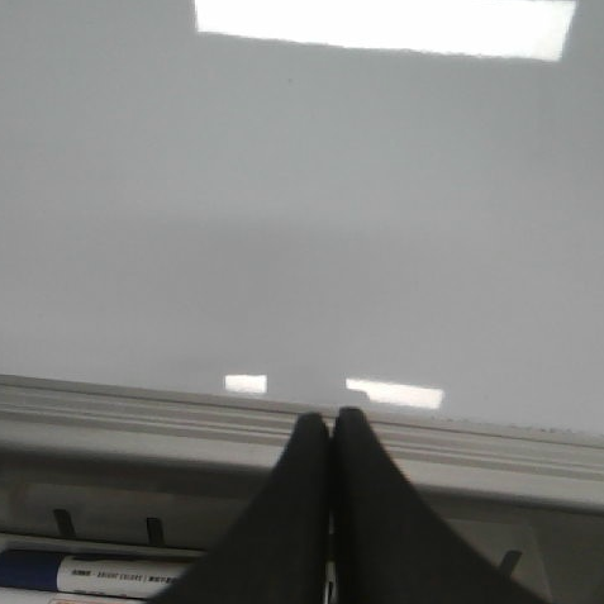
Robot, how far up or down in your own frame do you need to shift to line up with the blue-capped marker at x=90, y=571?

down: 14.4 centimetres

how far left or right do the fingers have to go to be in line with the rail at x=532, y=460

right: 5.3 centimetres

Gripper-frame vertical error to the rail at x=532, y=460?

down: 3.1 centimetres

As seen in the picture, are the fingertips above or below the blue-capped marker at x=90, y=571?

above

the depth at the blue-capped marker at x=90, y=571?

27.7 centimetres

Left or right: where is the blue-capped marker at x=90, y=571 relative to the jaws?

left

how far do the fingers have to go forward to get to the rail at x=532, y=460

4.1 centimetres

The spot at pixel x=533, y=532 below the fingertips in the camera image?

yes

